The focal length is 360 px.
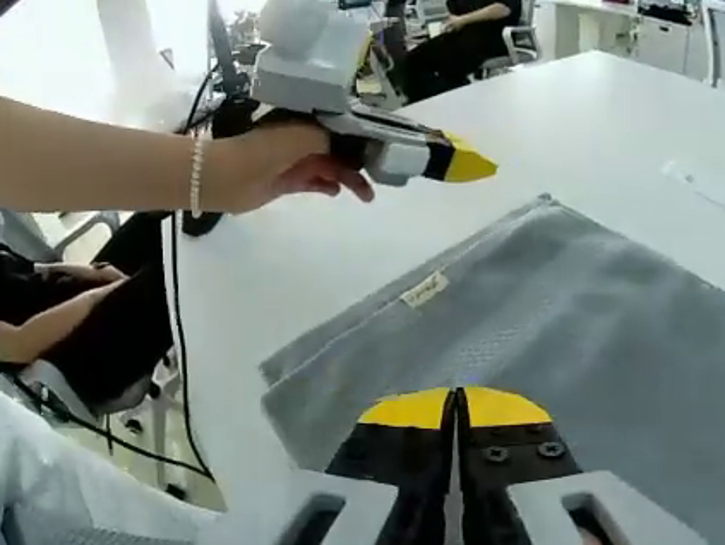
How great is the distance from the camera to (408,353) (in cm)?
26.8

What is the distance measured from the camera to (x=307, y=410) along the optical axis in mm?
254

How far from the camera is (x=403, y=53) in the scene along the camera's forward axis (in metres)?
1.99

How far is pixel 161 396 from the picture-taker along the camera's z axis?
3.254 feet

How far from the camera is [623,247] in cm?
27.8

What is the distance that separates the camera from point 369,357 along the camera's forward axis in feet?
0.90

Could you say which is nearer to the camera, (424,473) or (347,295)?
(424,473)

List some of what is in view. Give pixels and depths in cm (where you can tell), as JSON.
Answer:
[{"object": "person", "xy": [40, 305]}, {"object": "towel", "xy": [614, 340], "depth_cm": 22.2}]

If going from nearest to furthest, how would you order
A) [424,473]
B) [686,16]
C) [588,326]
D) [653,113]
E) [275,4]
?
[424,473], [275,4], [588,326], [653,113], [686,16]

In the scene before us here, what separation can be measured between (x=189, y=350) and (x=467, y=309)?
10.27 inches

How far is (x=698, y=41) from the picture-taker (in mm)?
1212

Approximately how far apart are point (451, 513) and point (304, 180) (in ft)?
0.82

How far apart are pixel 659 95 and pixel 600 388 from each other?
27.72 inches

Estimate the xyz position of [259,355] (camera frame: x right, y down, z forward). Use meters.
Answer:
(-0.090, 0.072, 0.301)

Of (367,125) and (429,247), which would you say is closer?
(367,125)

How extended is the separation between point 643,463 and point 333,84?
0.995ft

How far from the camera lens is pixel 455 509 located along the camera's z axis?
17.5 centimetres

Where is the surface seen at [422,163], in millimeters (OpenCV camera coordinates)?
(38, -71, 228)
